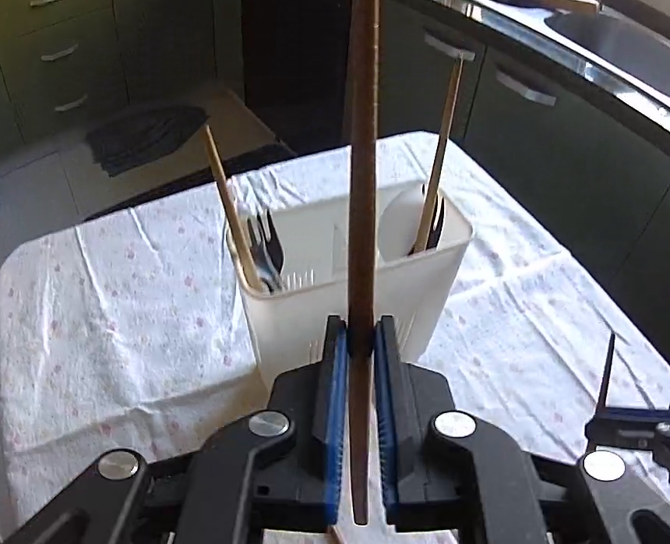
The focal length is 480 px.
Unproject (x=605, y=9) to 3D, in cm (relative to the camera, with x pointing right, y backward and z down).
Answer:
(66.3, -90.5, -62.4)

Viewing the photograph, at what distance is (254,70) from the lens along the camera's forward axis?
1607 mm

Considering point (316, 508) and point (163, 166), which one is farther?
point (163, 166)

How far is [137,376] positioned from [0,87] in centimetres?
163.0

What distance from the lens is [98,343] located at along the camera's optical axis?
0.402m

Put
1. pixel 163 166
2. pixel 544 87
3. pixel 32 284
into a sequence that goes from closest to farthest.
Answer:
1. pixel 32 284
2. pixel 544 87
3. pixel 163 166

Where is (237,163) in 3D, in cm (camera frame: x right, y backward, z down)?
(-35.9, -169.2, -39.0)

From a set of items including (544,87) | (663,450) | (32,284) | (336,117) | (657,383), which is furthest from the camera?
(336,117)

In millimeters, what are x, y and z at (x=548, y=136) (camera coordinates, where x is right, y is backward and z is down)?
(372, -754, -231)

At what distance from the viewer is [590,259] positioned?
79.6 centimetres

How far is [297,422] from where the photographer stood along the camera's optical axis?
0.291 ft

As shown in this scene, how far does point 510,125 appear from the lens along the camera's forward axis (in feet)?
2.673

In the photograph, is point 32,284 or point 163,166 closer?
point 32,284

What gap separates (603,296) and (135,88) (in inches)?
73.72

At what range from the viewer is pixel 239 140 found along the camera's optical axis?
5.829 feet

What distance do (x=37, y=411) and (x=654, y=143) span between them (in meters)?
0.832

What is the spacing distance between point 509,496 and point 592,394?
39.5cm

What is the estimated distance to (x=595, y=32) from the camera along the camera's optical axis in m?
0.889

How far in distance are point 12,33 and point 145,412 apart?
161.7 cm

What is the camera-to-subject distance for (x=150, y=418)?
0.361 metres

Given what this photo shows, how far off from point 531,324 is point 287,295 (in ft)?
0.943

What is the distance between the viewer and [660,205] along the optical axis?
62.4 cm
